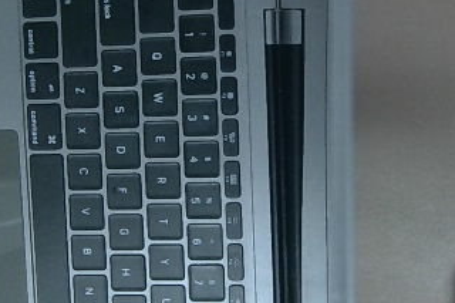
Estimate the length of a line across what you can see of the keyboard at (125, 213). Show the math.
Physical span ≈ 10.9 cm
Edges: (32, 217), (248, 209)
Span in pixels = √((248 - 32)² + (217 - 209)²) = 216 px
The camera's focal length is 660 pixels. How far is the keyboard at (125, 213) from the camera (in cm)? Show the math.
Depth = focal length · physical span / span in pixels = 660 · 10.9 / 216 = 33.3 cm
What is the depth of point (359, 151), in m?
0.373
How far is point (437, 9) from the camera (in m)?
0.370
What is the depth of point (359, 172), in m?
0.375
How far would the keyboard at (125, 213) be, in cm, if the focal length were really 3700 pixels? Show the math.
Depth = focal length · physical span / span in pixels = 3700 · 10.9 / 216 = 186.7 cm
